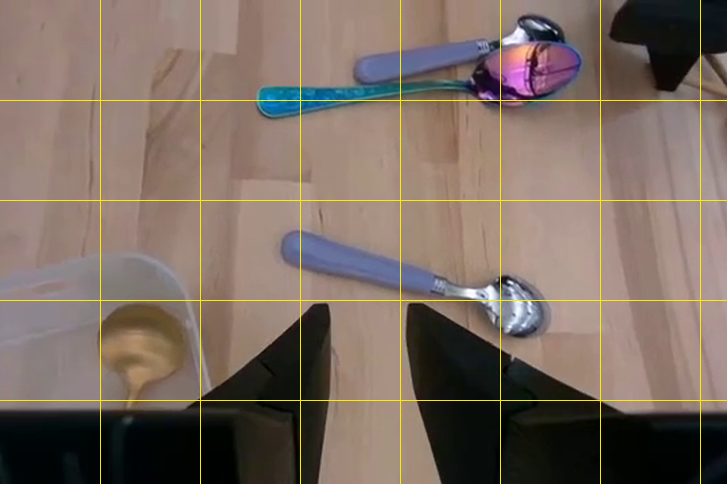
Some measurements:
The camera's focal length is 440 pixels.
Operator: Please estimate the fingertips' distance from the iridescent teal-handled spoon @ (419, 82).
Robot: 210 millimetres.
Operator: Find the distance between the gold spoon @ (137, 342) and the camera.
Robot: 197 millimetres.
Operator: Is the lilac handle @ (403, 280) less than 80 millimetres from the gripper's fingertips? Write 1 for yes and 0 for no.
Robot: 0
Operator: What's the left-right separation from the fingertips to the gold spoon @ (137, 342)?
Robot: 99 millimetres to the left.
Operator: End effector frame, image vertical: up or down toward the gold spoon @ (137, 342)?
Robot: Down.
